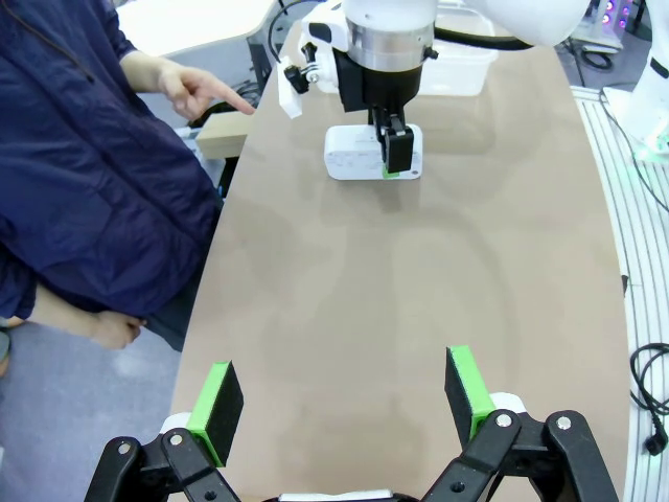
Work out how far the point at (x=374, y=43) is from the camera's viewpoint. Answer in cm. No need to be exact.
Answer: 30 cm
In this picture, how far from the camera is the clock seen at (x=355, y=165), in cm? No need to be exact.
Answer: 52 cm
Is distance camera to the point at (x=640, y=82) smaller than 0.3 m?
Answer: no
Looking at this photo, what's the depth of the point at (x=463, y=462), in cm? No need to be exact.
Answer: 8 cm
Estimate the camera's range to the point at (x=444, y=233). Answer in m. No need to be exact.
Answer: 0.50 m
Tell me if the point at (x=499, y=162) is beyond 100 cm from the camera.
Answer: no
